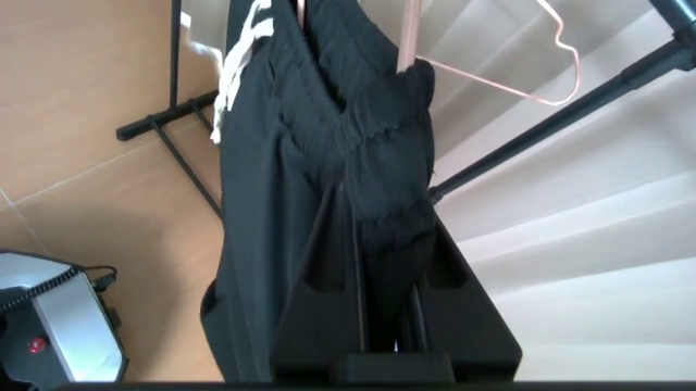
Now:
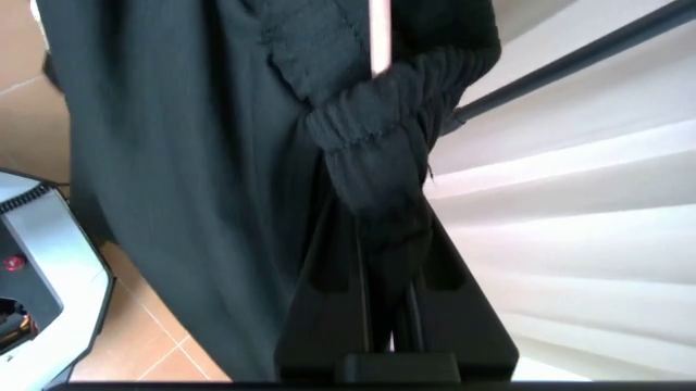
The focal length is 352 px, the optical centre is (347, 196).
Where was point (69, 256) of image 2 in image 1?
[87, 337]
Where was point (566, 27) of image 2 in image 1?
[521, 118]
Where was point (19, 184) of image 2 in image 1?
[51, 268]
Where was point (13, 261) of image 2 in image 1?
[37, 342]
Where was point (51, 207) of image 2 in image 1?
[77, 290]
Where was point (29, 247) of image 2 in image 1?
[53, 328]
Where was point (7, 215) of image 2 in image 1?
[37, 298]
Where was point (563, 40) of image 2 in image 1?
[521, 128]
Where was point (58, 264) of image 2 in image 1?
[76, 345]
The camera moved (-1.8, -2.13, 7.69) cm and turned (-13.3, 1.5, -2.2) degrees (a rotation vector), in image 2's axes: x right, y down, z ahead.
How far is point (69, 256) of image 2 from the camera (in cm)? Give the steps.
In image 1: (87, 337)
Lens distortion: too large to triangulate
Estimated depth ≈ 78.1 cm
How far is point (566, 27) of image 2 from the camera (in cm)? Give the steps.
In image 1: (521, 118)
Lens distortion: small
Without the rotation = (521, 118) rotated by (13.3, -1.5, 2.2) degrees = (528, 35)
Shift in x = 528 - 566 = -38 px
Pixels from centre = 528 - 347 = 181 px
Depth = (focal length · move right - pixels from centre · move ahead) / shift = (352 · (-1.8) - 181 · 7.69) / (-38) = (-633.6 - 1391.89) / (-38) = -2025.49 / (-38) = 53.3 cm
